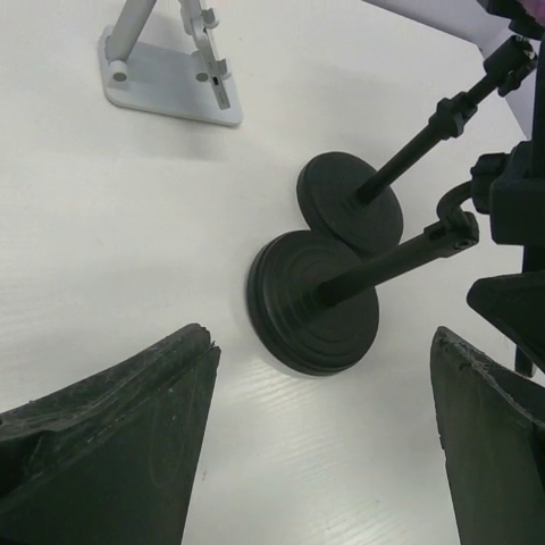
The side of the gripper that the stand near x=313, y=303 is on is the left.
